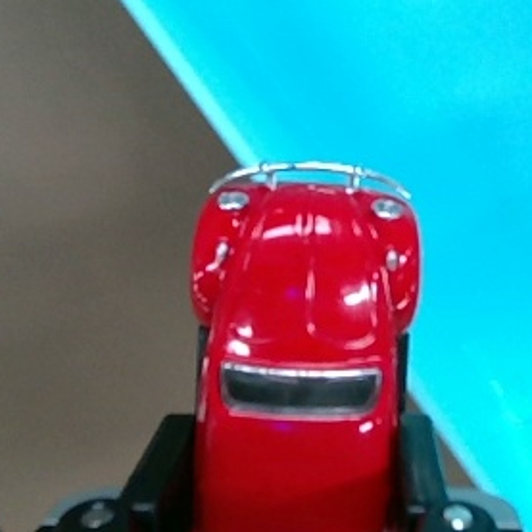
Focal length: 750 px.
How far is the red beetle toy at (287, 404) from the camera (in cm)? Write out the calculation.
True size ≈ 3.6 cm
Endpoints: (198, 402), (401, 407)
Size in the image = sqrt((401 - 198)^2 + (407 - 402)^2) = 203 px
Distance from the camera = focal length * true size / size in the image = 750 * 3.6 / 203 = 13.3 cm
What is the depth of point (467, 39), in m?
0.309
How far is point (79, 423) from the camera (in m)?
0.347
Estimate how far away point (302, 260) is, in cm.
13.5
